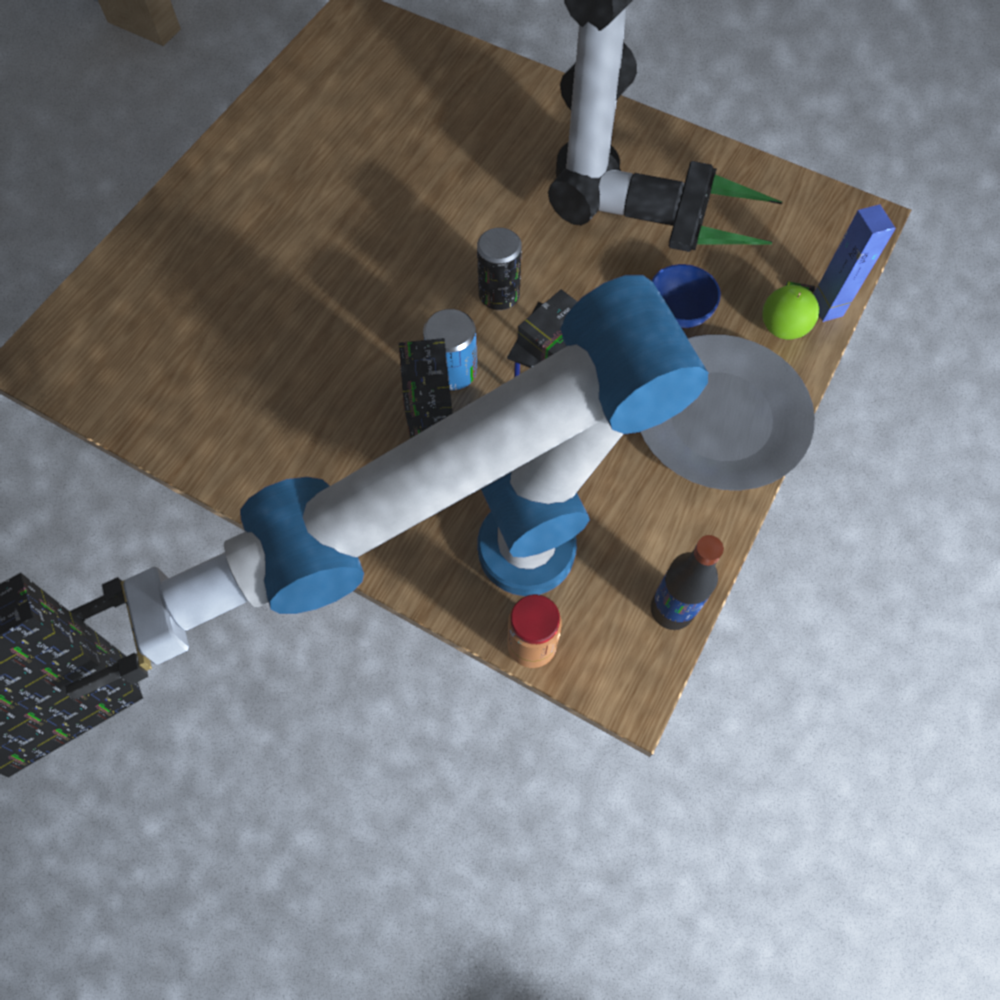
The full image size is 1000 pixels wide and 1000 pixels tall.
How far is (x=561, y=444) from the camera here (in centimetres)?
91.1

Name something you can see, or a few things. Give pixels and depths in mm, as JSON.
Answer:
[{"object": "bowl", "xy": [688, 293], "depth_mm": 1385}, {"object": "can", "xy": [499, 268], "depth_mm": 1282}]

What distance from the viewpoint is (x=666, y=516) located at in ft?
4.054

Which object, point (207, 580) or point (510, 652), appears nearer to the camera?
point (207, 580)

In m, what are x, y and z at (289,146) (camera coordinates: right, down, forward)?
(-0.367, -0.616, 1.521)

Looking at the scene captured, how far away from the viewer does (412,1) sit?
2679 millimetres

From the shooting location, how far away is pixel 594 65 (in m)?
1.226

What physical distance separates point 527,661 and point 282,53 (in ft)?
4.031

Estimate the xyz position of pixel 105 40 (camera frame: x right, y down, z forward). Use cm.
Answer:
(-117.9, -137.3, 260.8)

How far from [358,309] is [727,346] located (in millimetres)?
577

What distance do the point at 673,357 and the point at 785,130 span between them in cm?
202.1

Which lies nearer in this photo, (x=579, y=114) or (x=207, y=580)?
(x=207, y=580)

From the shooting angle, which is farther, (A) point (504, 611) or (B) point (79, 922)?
(B) point (79, 922)

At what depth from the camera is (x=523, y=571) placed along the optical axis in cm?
116.5

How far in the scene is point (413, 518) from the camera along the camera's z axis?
890 millimetres

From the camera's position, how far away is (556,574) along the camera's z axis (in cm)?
116.3

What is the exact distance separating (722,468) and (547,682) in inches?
15.81

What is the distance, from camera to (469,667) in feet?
6.027
